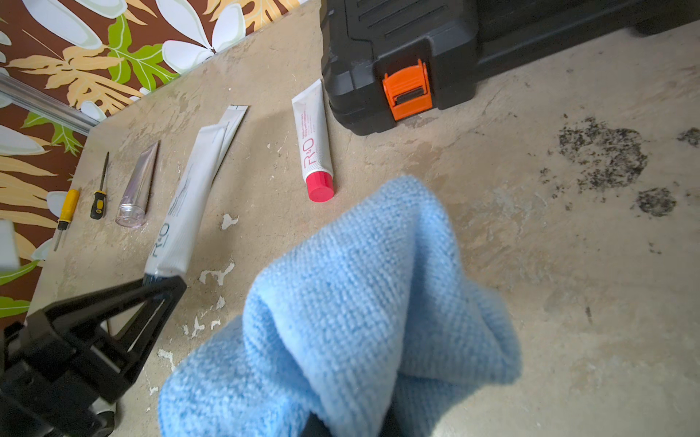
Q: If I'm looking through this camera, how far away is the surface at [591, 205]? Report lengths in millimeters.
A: Looks like 179 millimeters.
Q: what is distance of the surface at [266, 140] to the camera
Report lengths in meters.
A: Maybe 0.345 meters.
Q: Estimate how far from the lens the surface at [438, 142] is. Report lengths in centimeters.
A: Somewhere near 24.0 centimeters.
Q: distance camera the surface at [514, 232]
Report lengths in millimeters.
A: I'd estimate 195 millimeters.
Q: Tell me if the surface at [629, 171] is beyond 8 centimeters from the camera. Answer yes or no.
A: Yes
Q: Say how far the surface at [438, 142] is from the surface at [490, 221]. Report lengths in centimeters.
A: roughly 8.6 centimeters
